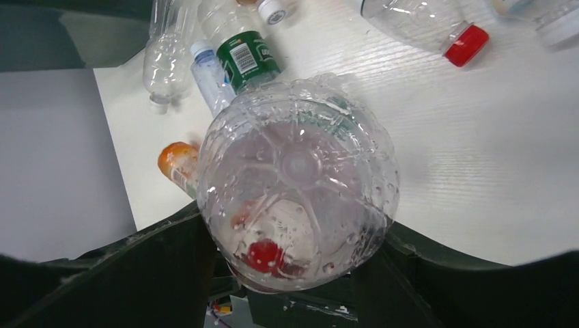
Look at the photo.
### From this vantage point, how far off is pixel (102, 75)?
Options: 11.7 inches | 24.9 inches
24.9 inches

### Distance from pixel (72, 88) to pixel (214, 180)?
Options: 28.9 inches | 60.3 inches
28.9 inches

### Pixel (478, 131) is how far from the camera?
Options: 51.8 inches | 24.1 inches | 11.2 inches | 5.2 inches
11.2 inches

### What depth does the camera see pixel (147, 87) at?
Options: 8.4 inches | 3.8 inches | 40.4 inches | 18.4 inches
18.4 inches

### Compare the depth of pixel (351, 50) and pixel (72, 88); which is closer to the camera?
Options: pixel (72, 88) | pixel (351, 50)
pixel (351, 50)

